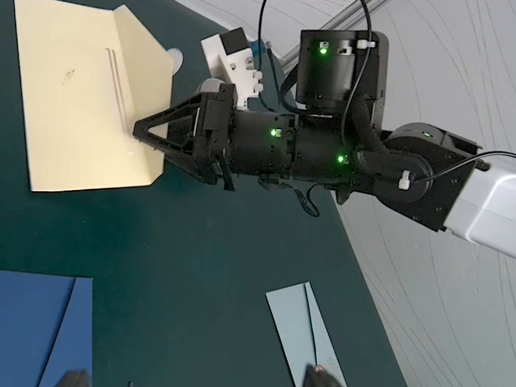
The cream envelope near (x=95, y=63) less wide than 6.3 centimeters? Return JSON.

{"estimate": false}

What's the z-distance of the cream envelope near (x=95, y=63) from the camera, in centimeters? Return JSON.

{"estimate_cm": 46.9}

